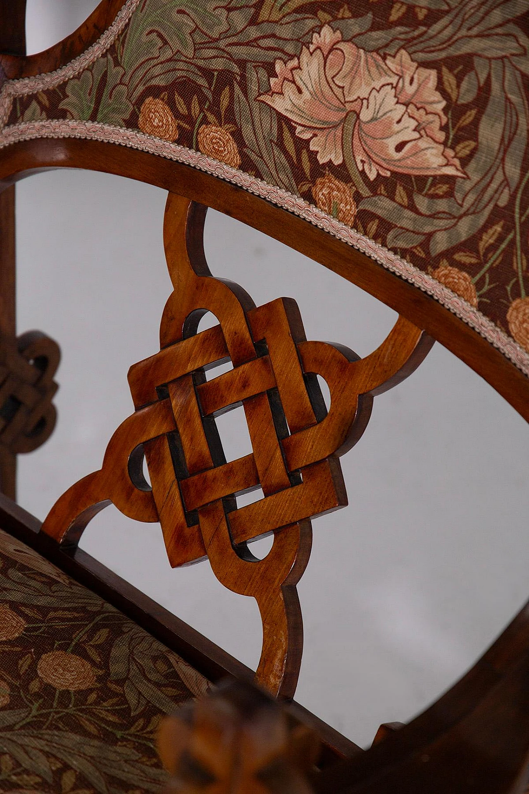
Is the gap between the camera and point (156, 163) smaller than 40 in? yep
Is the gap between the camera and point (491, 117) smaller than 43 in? yep
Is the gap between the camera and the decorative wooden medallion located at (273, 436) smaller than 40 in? yep
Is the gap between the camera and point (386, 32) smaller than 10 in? nope
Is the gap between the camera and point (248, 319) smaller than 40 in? yep
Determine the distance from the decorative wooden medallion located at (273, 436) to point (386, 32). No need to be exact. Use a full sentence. A string stretched from the decorative wooden medallion located at (273, 436) to point (386, 32) would measure 17 cm.
